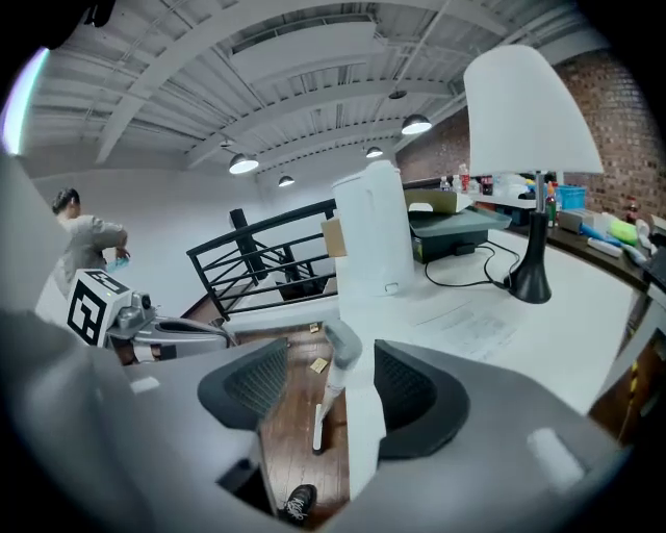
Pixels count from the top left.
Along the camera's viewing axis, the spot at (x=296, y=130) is 3.15m out.
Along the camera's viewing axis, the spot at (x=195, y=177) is 2.50m out.
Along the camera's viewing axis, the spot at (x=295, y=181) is 5.52m out.
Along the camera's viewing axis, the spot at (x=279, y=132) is 3.00m out.
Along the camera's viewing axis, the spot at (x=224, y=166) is 3.47m out.
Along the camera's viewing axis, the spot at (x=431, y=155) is 3.32m out.
